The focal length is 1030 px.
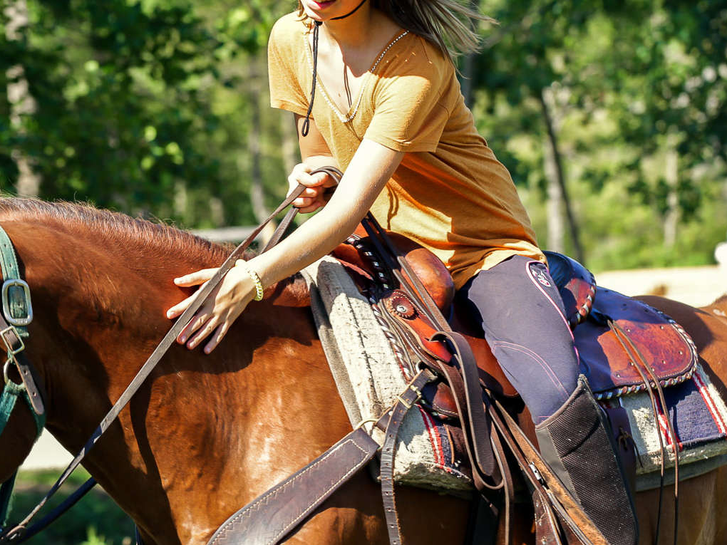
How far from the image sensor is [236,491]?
2.47m

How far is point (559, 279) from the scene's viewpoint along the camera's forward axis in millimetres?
3130

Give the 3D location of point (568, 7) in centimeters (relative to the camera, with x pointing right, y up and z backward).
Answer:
(237, 309, -1209)

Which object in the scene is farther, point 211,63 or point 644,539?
point 211,63

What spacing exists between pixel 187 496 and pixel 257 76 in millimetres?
23516

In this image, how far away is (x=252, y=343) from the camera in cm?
257

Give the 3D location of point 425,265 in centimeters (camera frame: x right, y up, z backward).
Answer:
(16, 2, -277)

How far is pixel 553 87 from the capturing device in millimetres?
14583

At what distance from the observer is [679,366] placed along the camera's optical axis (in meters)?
3.18

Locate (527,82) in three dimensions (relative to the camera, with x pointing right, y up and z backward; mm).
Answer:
(1797, 2094, -11481)

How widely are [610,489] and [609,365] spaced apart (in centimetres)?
37

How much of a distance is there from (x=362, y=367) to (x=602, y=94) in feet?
45.8

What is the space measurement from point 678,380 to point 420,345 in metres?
0.94

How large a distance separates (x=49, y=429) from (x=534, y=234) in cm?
145

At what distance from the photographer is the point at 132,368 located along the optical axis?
96.6 inches

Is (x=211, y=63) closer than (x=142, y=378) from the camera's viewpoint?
No

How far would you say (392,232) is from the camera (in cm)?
300

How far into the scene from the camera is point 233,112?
23.9m

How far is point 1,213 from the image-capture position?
8.25 ft

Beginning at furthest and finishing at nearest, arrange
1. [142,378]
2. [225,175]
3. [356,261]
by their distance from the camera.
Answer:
[225,175], [356,261], [142,378]

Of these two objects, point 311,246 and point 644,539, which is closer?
point 311,246

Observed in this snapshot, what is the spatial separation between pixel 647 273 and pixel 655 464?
13.3m

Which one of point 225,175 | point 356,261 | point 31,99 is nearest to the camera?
point 356,261
